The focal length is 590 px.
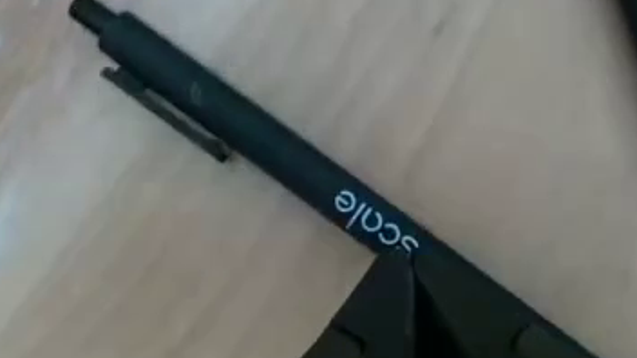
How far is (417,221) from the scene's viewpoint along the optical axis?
12.1 cm

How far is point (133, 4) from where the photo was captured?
0.125 meters

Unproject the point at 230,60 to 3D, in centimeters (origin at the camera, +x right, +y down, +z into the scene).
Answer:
(-1.8, -2.5, 12.3)

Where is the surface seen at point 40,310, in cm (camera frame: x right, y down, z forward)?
(-5.8, 2.7, 12.5)

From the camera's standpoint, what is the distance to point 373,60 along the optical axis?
122mm

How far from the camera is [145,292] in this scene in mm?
124

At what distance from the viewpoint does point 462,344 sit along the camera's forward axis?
7.1 centimetres

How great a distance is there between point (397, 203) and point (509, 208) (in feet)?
0.077

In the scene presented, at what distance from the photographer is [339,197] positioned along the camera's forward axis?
116mm

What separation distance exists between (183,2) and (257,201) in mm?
45

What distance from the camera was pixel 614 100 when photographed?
119mm

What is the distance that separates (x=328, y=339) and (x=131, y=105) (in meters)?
0.075

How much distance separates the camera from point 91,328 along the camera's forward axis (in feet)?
0.410

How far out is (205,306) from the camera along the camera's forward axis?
12.4cm

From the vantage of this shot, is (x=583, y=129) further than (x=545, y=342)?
Yes

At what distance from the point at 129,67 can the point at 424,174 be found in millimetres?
65

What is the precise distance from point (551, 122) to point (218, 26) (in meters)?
0.073

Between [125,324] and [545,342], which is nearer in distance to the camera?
[545,342]

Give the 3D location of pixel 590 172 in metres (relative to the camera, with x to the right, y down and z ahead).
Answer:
(0.057, -0.001, 0.119)

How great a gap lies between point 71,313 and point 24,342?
0.038 feet

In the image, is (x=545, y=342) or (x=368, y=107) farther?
(x=368, y=107)
